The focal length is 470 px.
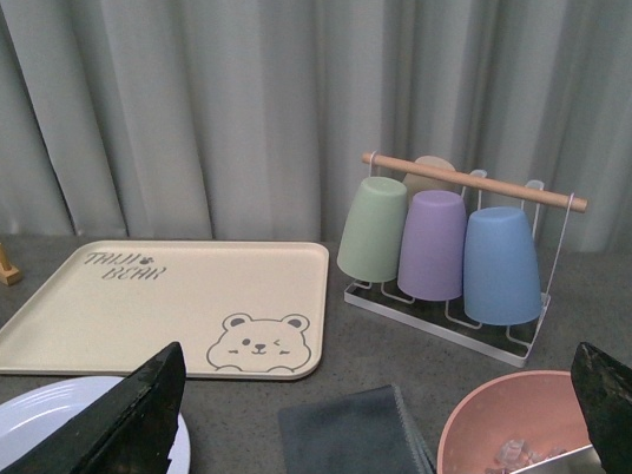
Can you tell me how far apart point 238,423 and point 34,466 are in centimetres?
40.8

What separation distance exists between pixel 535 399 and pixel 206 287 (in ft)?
1.427

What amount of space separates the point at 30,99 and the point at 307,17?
0.412 meters

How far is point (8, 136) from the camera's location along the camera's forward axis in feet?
2.279

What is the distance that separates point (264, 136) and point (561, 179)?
456mm

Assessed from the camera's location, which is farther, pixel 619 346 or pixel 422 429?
pixel 619 346

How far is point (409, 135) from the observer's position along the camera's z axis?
697 millimetres

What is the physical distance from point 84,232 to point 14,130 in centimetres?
18.1

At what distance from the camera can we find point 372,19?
0.592 m

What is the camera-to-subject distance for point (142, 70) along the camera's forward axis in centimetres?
62.4

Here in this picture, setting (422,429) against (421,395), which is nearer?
(422,429)

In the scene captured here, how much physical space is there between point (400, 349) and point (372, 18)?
408mm

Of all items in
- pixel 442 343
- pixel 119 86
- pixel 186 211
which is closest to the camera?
pixel 442 343

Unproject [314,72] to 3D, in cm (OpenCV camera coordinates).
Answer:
(-0.2, -22.4, 64.4)

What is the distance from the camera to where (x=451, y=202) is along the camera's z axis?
1.586 feet

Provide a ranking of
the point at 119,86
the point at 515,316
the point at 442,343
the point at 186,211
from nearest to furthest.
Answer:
1. the point at 515,316
2. the point at 442,343
3. the point at 119,86
4. the point at 186,211

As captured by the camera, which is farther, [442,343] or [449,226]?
[442,343]

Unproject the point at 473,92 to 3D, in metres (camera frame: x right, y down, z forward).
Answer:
(0.218, -0.200, 0.646)

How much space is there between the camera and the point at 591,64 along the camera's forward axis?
2.059 feet

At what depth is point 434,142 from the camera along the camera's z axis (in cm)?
68.1

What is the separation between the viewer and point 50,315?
60.1 centimetres

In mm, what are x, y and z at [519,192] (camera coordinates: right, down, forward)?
(209, -45, 476)

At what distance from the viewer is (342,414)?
0.439 meters
